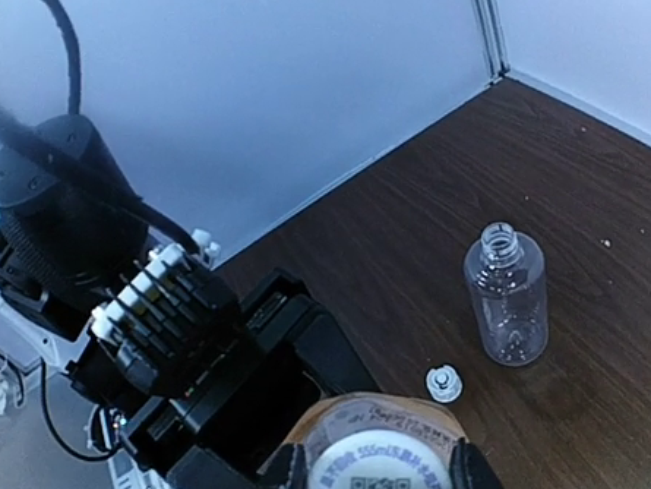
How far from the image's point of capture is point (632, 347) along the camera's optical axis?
0.421 metres

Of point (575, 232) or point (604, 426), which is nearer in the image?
point (604, 426)

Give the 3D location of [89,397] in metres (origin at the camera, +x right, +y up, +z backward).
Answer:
(-0.281, -0.184, -0.529)

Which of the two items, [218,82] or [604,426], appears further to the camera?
[218,82]

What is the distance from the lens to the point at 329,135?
0.758 m

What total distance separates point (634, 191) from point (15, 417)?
3.193 feet

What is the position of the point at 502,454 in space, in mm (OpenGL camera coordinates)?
(160, -198, -414)

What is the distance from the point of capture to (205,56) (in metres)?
0.608

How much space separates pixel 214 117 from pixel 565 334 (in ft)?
1.703

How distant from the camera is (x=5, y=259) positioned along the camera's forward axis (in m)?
0.243

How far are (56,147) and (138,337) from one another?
0.104 m

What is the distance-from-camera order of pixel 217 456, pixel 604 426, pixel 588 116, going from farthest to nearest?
pixel 588 116, pixel 604 426, pixel 217 456

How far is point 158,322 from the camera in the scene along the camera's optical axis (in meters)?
0.131

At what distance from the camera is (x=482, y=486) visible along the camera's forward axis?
7.5 cm

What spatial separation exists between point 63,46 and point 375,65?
0.455 meters

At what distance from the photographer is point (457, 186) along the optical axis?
0.655m

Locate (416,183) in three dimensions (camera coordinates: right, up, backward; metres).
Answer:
(0.128, 0.086, -0.692)

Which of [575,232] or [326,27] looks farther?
[326,27]

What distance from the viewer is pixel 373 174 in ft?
2.421

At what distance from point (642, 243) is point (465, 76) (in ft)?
1.515

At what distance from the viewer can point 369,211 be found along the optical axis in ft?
2.258

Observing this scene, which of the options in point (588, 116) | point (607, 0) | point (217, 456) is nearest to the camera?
point (217, 456)

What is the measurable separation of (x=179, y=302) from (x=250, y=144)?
1.959 ft
